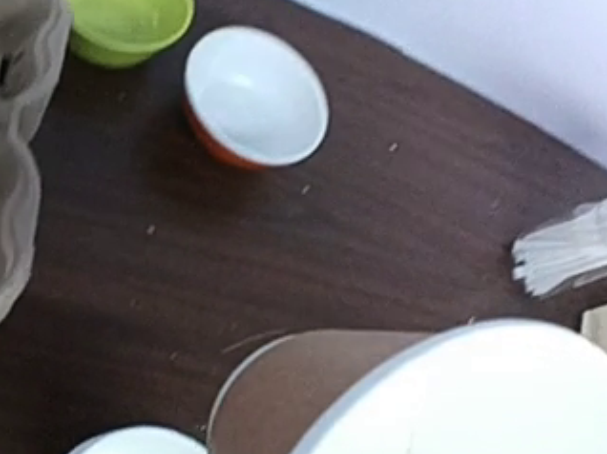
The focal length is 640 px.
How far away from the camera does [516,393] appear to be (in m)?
0.130

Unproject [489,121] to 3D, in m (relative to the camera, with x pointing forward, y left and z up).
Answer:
(0.720, -0.217, 0.123)

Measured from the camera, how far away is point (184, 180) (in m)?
0.472

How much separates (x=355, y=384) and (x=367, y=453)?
96mm

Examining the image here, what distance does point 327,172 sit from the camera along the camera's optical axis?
551mm

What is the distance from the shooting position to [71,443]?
14.13 inches

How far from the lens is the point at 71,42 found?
0.430m

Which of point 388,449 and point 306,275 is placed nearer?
point 388,449

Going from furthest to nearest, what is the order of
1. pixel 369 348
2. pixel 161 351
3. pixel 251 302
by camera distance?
pixel 251 302
pixel 161 351
pixel 369 348

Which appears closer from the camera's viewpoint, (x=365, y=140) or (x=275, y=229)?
(x=275, y=229)

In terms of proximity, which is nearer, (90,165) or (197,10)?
(90,165)

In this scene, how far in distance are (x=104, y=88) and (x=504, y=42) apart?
0.444m

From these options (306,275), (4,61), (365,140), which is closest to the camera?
(4,61)

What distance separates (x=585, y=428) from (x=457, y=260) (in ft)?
1.613

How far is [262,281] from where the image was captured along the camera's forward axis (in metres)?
0.476

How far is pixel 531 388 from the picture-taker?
125mm

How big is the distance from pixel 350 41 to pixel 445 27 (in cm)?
11.2

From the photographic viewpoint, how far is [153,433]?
0.897 feet

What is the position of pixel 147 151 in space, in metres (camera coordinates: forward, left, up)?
(0.464, 0.115, 0.056)

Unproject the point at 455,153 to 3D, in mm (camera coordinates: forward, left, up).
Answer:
(660, -160, 77)

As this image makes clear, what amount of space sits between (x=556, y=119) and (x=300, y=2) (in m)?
0.379

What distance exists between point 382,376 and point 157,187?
1.280ft

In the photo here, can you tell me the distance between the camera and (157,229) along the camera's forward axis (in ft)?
1.460
